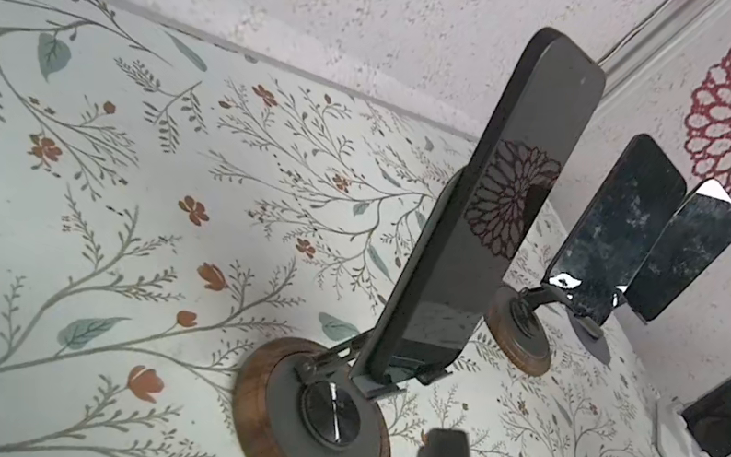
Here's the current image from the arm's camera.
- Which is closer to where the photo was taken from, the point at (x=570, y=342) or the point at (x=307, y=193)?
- Looking at the point at (x=570, y=342) and the point at (x=307, y=193), what sits nearer the lens is the point at (x=307, y=193).
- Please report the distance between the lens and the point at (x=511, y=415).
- The point at (x=511, y=415) appears at a camera distance of 44.9 cm.
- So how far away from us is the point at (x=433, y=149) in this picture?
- Seen from the camera, the point at (x=433, y=149) lies at a depth of 64.2 cm.
